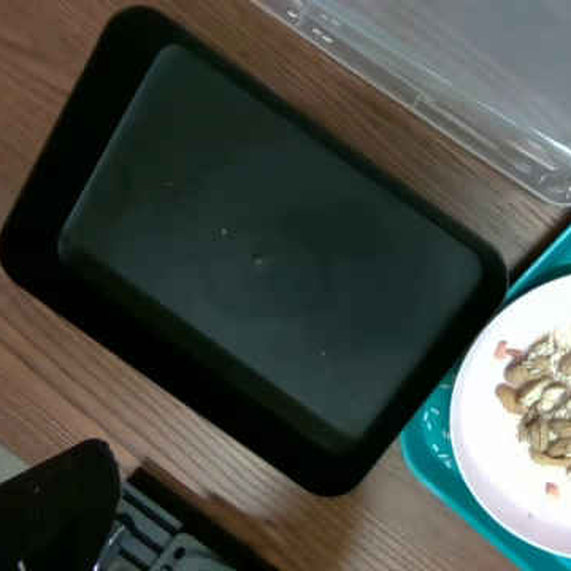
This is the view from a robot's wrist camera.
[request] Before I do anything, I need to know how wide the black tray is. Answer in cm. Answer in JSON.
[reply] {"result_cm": 19.4}
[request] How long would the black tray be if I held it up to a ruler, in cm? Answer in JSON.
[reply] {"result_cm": 27.3}
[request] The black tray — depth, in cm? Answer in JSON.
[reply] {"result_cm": 33.7}
